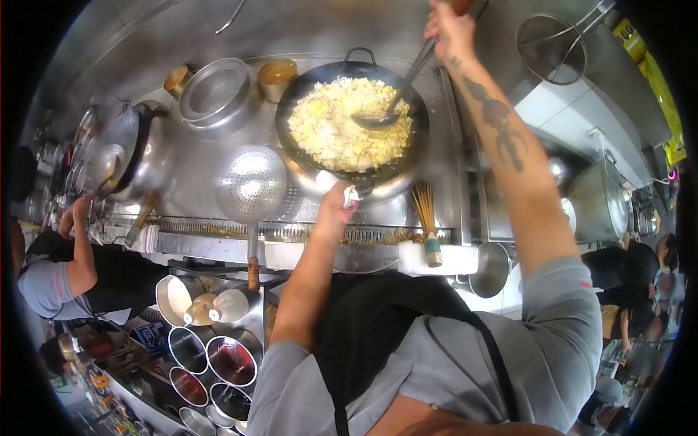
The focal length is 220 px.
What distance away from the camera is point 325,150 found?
2.013 ft

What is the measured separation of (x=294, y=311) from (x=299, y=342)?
5.7 centimetres

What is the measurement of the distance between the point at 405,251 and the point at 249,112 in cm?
78.8

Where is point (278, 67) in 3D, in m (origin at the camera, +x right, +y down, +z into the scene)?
(-0.290, -0.614, 0.698)

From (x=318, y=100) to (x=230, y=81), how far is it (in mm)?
406

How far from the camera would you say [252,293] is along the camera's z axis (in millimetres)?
643

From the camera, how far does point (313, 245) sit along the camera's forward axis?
439 mm

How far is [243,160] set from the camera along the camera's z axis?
686 millimetres

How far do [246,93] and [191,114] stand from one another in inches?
9.49

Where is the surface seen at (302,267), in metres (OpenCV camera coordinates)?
(-0.095, 0.088, 0.421)

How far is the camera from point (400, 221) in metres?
0.784

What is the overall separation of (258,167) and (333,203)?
0.390 m

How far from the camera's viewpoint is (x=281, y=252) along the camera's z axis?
27.29 inches

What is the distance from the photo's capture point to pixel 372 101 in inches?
25.11

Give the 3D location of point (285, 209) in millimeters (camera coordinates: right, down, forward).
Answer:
(-226, -41, 739)

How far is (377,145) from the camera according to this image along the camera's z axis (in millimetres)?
638

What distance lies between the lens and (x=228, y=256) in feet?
2.180

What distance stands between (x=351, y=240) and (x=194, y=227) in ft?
2.029
